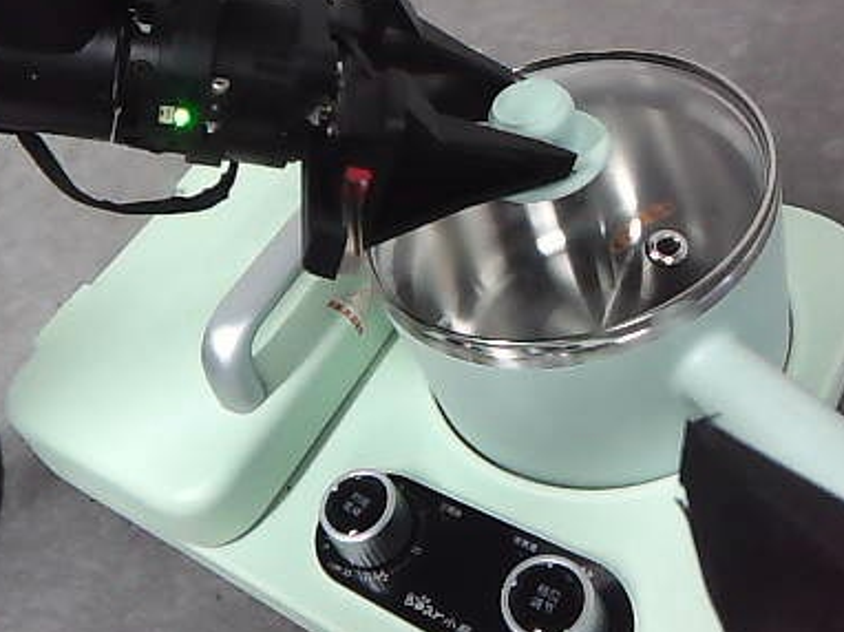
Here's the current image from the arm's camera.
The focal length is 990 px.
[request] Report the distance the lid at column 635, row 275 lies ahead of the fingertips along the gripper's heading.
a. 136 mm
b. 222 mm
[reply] b
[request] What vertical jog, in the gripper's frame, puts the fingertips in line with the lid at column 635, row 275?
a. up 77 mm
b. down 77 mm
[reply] b
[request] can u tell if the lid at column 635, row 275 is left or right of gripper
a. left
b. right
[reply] b
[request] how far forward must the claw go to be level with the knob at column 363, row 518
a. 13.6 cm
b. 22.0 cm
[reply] b
